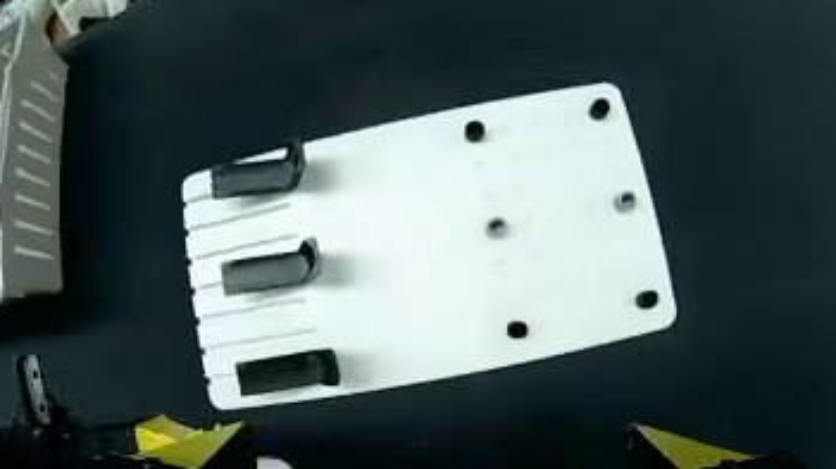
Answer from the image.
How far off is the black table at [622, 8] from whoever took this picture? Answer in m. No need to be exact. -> About 0.32 m.
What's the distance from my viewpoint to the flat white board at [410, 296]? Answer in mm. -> Roughly 294 mm.
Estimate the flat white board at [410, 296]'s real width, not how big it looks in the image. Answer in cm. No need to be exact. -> That'd be about 16 cm.
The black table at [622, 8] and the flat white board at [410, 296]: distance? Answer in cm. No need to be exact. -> Just about 25 cm.
